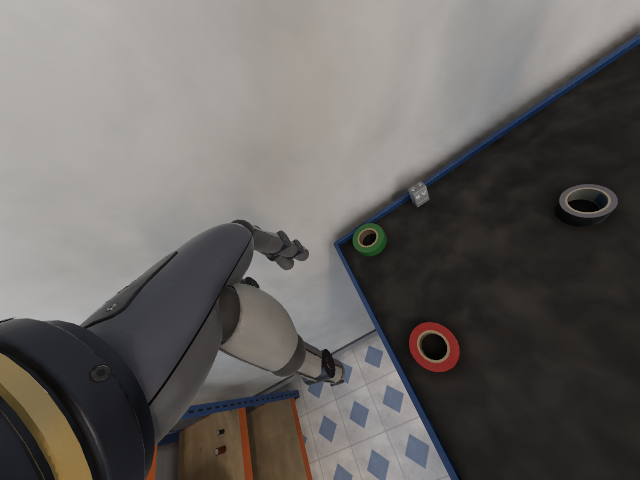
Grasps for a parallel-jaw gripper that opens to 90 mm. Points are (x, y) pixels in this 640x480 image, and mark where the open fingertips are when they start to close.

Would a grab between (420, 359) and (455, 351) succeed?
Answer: No

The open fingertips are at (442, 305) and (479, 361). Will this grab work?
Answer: No

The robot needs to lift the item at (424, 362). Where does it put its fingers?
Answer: [[425, 376], [443, 318]]

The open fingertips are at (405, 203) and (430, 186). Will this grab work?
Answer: Yes

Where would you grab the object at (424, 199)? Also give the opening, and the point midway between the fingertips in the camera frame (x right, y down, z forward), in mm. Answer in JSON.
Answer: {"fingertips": [[408, 203], [431, 190]], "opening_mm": 44, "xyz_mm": [183, -79, 418]}

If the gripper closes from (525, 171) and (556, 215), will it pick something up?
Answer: No

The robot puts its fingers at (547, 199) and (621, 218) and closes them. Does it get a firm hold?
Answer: Yes

